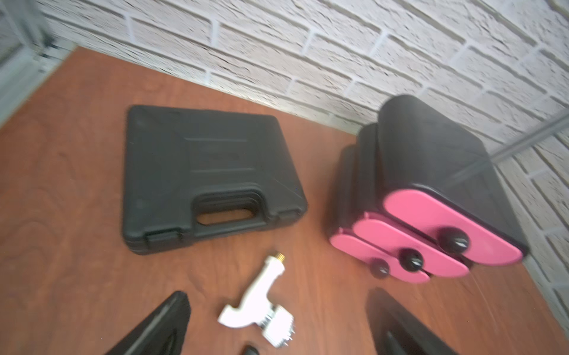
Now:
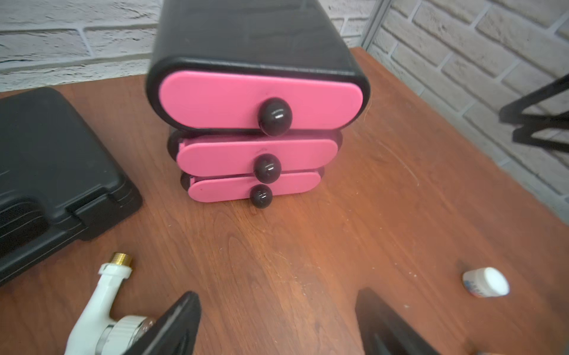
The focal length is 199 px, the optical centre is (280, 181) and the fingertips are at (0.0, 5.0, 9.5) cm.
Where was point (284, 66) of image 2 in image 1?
[480, 217]
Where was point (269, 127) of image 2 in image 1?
[445, 244]
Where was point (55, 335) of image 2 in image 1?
[229, 286]
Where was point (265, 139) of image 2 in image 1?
[427, 243]
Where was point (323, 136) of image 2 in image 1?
[462, 261]
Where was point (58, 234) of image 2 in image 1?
[261, 222]
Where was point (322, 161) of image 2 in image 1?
[446, 274]
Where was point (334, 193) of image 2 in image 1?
[422, 295]
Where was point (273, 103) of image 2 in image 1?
[459, 233]
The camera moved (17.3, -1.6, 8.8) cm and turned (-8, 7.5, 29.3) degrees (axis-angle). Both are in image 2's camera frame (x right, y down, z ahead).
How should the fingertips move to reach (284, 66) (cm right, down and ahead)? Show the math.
Match in image 1: (480, 217)
Lens distortion: small
Without the rotation = (480, 217) rotated by (8, -7.5, -29.3) degrees = (424, 101)
Shift in x = 424 − 284 = 140 px
Pixels from centre = 424 − 280 = 144 px
Depth = (focal length × move right − pixels from centre × move ahead) / shift = (199 × 17.3 − 144 × 8.8) / 140 = (3442.7 − 1267.2) / 140 = 2175.5 / 140 = 15.5 cm
Right of the camera ≈ 0.3 cm
Down from the camera ≈ -8.4 cm
From the fingertips = (right, down, depth) − fingertips = (0.3, -8.4, 15.5) − (0.0, 5.0, 9.5) = (0.3, -13.4, 6.0) cm
Between the fingers? no
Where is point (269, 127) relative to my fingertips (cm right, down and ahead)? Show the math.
Match in image 1: (445, 244)
Lens distortion: small
Without the rotation = (445, 244) rotated by (8, -7.5, -29.3) degrees = (407, 138)
Shift in x = 407 − 269 = 138 px
Pixels from centre = 407 − 280 = 127 px
Depth = (focal length × move right − pixels from centre × move ahead) / shift = (199 × 17.3 − 127 × 8.8) / 138 = (3442.7 − 1117.6) / 138 = 2325.1 / 138 = 16.8 cm
Right of the camera ≈ -1.0 cm
Down from the camera ≈ -4.2 cm
From the fingertips = (right, down, depth) − fingertips = (-1.0, -4.2, 16.8) − (0.0, 5.0, 9.5) = (-1.0, -9.2, 7.3) cm
Between the fingers? no
